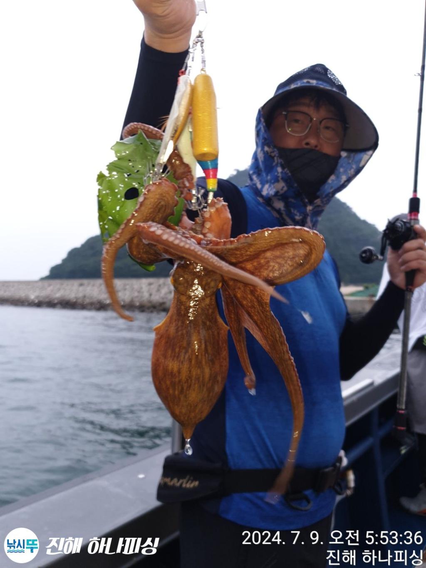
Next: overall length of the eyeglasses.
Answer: about 0.13 m
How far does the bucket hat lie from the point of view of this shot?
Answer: about 1.35 m
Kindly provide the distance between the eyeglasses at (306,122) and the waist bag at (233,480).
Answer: about 0.77 m
